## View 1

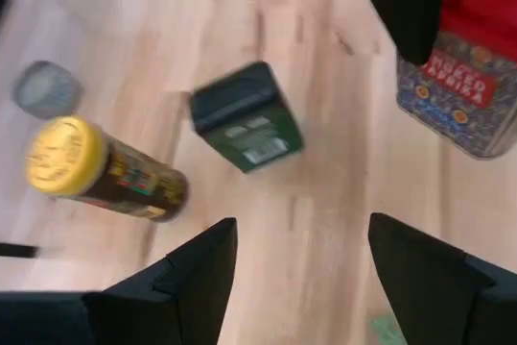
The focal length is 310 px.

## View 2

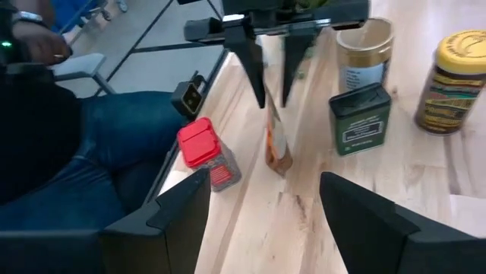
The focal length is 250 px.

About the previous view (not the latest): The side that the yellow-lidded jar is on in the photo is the left.
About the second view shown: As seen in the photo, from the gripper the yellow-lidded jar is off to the right.
